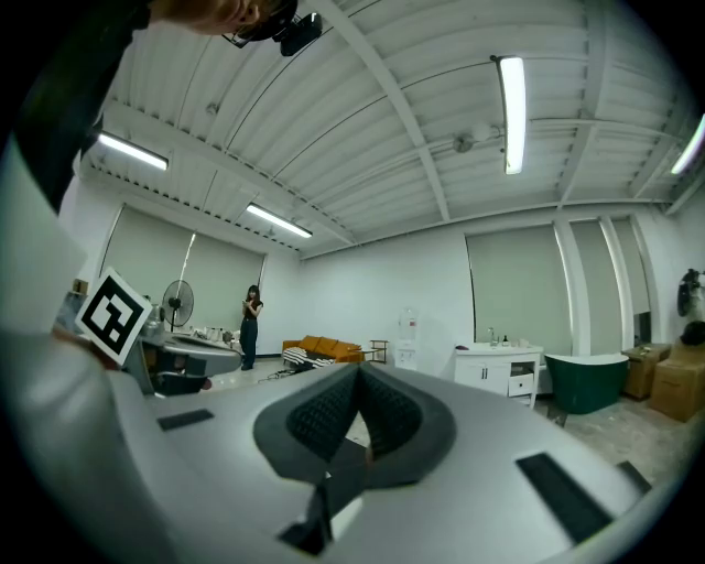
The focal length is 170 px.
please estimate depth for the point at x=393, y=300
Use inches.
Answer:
Approximately 118.2 in.
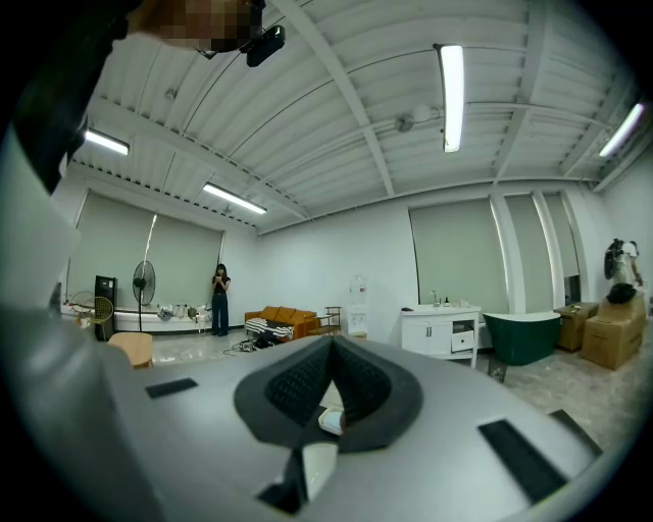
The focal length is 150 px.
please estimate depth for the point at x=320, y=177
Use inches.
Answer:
Approximately 97.7 in.
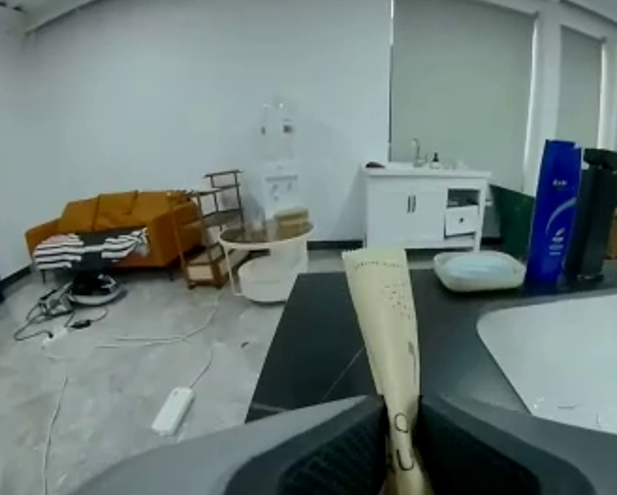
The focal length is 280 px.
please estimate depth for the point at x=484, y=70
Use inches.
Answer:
Approximately 87.0 in.
